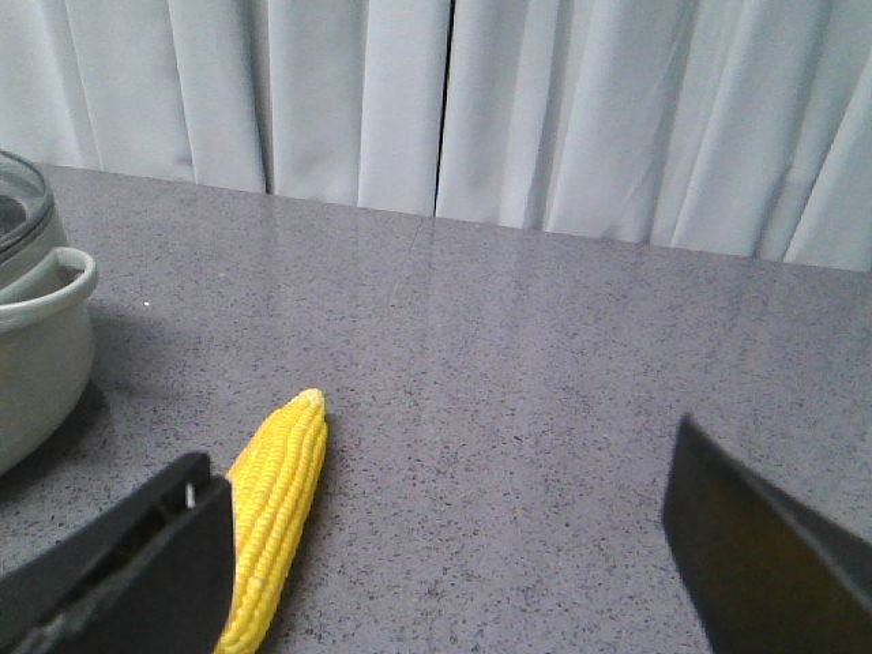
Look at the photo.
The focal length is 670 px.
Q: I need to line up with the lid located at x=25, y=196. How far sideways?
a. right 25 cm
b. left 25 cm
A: b. left 25 cm
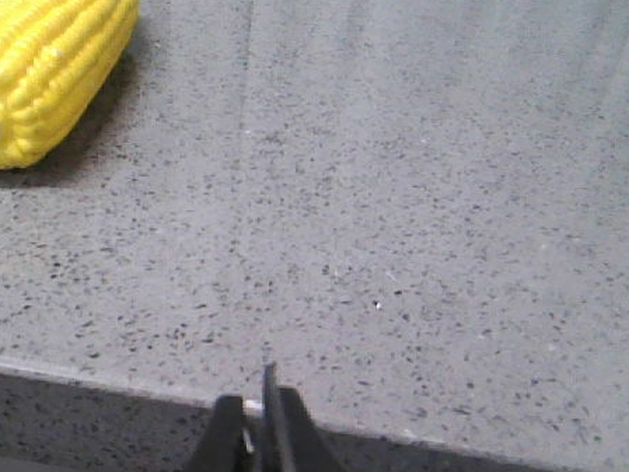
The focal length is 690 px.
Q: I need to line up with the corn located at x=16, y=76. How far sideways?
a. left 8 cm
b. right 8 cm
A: a. left 8 cm
